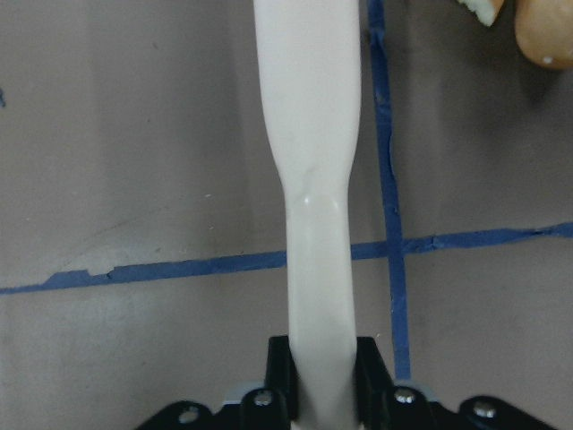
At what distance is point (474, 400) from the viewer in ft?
0.359

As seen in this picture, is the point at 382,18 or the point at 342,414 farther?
the point at 382,18

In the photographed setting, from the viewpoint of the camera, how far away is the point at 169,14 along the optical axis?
10.02 inches

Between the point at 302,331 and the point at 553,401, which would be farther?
the point at 553,401

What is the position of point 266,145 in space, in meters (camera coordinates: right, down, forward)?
(-0.014, -0.044, 0.259)

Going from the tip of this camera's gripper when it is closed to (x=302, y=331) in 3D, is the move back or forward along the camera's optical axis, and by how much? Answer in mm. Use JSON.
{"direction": "back", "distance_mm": 18}

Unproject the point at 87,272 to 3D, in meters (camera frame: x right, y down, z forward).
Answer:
(-0.125, 0.035, 0.257)

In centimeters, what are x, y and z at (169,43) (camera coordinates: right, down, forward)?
(-7.3, -10.6, 25.5)

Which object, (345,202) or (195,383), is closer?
(345,202)

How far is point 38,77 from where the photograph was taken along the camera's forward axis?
0.253 meters

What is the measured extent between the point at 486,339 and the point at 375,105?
165mm

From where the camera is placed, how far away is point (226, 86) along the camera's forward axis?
10.11 inches

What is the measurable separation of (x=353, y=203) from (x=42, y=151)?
7.66 inches

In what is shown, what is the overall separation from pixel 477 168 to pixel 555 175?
0.051 metres

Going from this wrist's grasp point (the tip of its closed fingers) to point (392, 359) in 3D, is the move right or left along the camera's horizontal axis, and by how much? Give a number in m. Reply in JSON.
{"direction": "right", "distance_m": 0.054}

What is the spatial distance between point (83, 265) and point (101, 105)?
0.326 feet

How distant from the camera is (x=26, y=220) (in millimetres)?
255

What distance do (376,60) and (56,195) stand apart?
215 millimetres

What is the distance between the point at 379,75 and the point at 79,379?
0.266m

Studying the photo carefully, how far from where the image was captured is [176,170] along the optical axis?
0.257 metres

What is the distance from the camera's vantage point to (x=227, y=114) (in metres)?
0.257

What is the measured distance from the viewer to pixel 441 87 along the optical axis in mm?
261

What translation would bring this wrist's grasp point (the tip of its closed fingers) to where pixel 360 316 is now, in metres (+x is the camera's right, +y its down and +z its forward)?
(0.033, 0.006, 0.103)

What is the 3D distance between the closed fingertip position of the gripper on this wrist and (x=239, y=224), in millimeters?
120

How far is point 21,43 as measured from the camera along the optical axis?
9.87 inches
